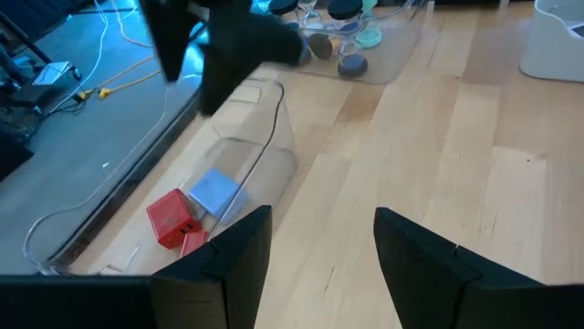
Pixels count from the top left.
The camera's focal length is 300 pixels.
Query: If the end effector should aim straight at the red block at 173,222, what in-plane move is needed? Report lengths in millimetres.
Result: left 151 mm and down 121 mm
Query: how much further forward from the fingertips to the red block at 173,222
Report lengths in millimetres.
Result: about 202 mm
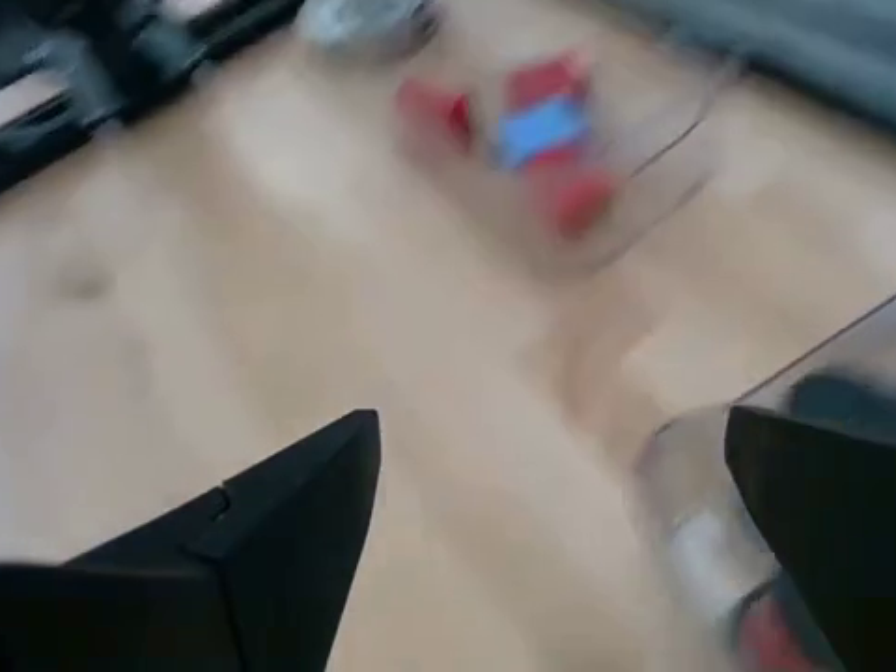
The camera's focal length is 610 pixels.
Query: If the end effector should aim straight at the red block at 434,105, what in-plane move is needed? Report lengths in millimetres.
Result: left 62 mm and up 57 mm
Query: how much further forward from the fingertips to the red block at 434,105
Report lengths in millimetres.
Result: about 381 mm
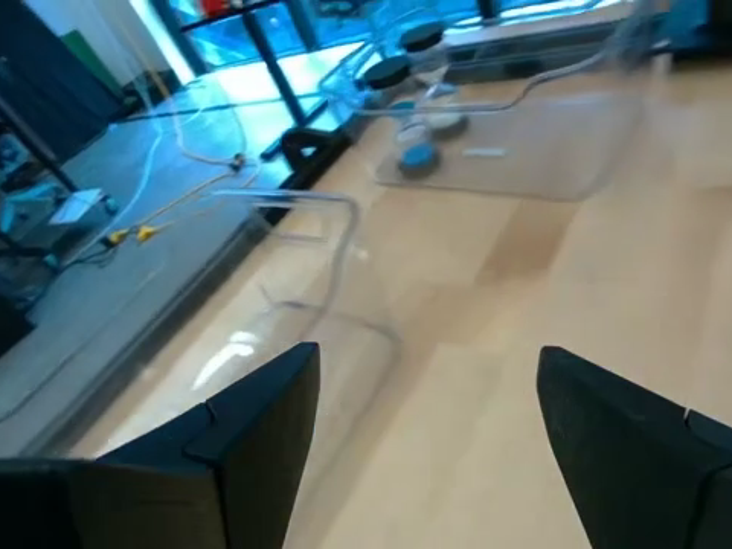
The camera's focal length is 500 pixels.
Query: If the end effector should aim straight at the black round cap at 388,73, what in-plane move is needed? Report lengths in millimetres.
Result: left 6 mm and up 77 mm
Query: how much further forward from the fingertips to the black round cap at 388,73
Report lengths in millimetres.
Result: about 361 mm
